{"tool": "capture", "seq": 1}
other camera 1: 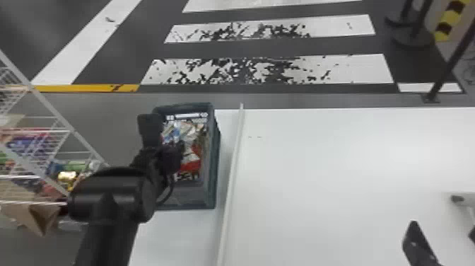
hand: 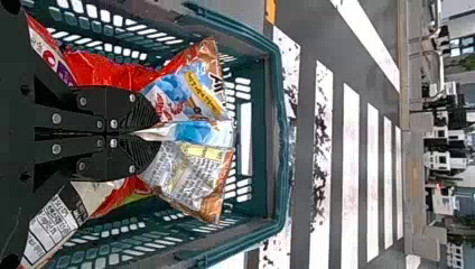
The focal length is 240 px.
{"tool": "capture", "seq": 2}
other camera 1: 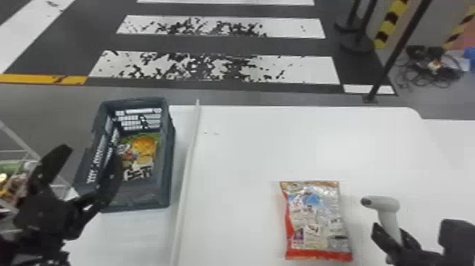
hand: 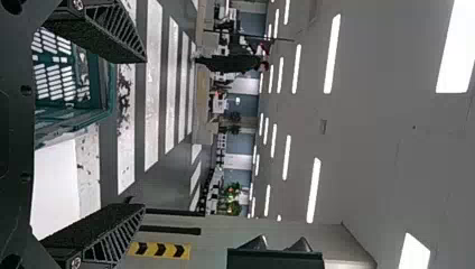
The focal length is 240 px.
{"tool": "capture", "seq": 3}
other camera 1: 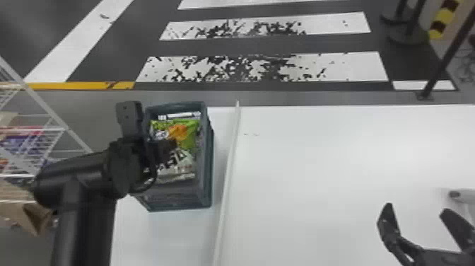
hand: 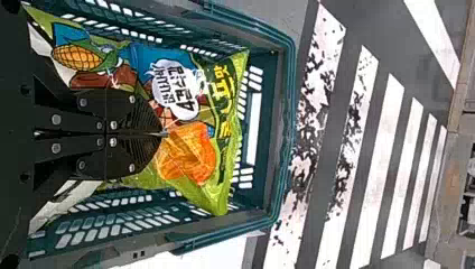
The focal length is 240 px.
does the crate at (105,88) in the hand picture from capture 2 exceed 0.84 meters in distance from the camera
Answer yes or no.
no
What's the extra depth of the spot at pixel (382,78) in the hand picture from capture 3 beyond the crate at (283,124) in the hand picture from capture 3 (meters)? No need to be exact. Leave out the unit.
2.3
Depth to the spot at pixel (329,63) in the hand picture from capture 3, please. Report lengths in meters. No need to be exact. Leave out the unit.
1.9
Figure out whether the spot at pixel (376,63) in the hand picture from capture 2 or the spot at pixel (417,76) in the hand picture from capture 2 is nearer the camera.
spot at pixel (417,76) in the hand picture from capture 2
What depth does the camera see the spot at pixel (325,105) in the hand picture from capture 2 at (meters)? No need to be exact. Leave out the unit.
4.2
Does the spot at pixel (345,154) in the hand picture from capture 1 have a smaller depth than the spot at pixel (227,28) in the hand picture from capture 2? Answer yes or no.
yes
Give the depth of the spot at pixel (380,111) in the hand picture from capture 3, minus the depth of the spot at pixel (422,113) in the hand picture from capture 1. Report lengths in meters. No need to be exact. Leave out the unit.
-2.6
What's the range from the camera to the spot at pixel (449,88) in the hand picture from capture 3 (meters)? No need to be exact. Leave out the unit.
4.6
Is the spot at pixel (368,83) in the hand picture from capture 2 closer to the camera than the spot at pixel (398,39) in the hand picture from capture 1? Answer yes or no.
yes
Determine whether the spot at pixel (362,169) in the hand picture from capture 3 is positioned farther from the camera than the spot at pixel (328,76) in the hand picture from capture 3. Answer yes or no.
yes
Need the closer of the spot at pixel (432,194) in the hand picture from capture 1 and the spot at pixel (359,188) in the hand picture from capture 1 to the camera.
spot at pixel (359,188) in the hand picture from capture 1
